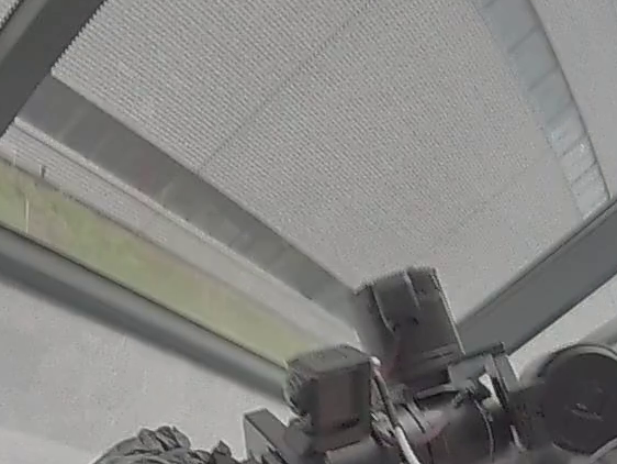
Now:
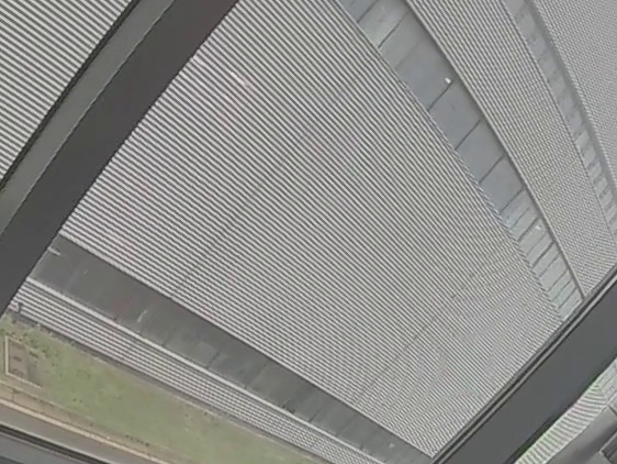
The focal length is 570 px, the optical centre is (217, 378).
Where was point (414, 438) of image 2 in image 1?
hidden
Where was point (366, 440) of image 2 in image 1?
hidden
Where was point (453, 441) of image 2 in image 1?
[470, 313]
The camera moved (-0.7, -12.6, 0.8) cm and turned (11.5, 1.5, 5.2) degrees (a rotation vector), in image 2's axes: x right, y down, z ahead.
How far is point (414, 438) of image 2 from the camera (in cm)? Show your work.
Match in image 1: hidden, so can't triangulate
Depth: about 162.1 cm
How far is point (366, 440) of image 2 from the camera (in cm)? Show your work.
Match in image 1: hidden, so can't triangulate
Depth: about 154.5 cm
